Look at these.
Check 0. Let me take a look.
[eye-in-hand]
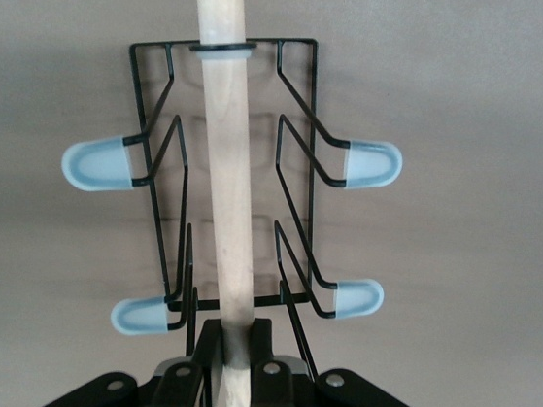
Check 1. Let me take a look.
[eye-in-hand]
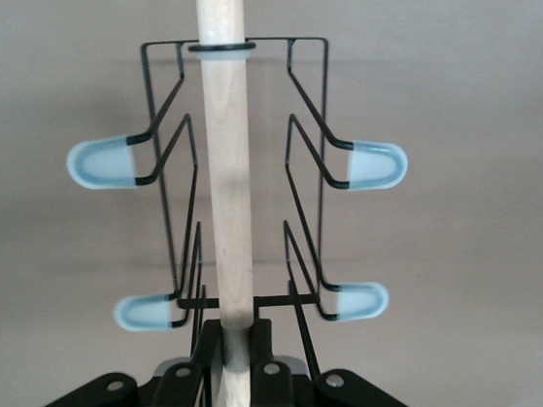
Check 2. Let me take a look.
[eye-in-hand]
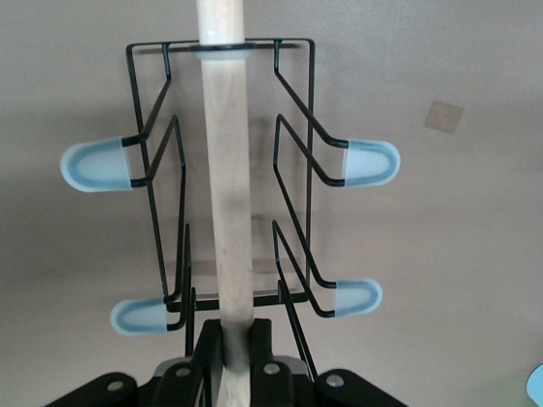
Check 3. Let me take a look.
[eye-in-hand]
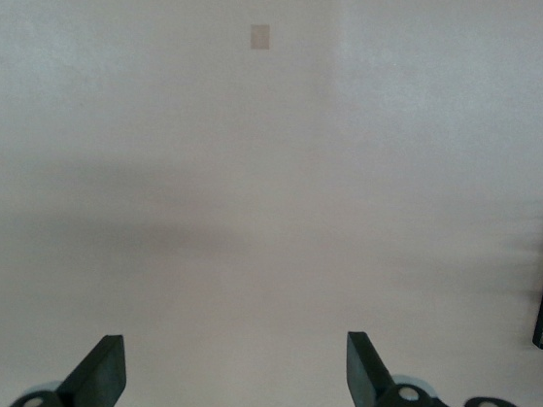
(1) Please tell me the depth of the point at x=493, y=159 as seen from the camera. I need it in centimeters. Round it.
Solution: approx. 51 cm
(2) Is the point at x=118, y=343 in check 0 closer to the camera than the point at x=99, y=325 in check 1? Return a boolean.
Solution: true
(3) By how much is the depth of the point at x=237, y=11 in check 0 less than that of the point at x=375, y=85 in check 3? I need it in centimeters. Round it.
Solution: 38 cm
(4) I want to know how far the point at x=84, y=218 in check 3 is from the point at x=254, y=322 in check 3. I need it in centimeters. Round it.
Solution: approx. 29 cm
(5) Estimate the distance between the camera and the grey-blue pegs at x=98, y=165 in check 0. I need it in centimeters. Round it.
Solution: approx. 14 cm
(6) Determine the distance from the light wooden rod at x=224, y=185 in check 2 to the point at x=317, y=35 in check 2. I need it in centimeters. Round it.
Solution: approx. 21 cm
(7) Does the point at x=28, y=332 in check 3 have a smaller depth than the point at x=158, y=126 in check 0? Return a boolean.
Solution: false
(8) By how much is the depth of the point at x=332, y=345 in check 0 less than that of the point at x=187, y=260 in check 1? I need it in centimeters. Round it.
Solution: 6 cm
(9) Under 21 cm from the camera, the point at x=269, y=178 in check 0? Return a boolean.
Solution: false
